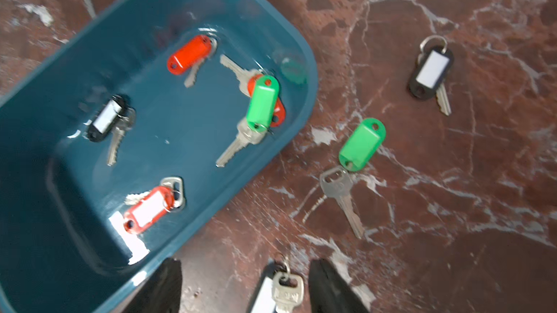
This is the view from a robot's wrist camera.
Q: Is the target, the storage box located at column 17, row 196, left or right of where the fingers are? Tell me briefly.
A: Left for the storage box.
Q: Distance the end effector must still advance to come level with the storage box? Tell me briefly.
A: About 8.7 cm, forward only.
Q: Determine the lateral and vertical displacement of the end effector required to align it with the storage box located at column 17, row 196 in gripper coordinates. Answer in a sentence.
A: Go 18.1 cm left and 4.3 cm down.
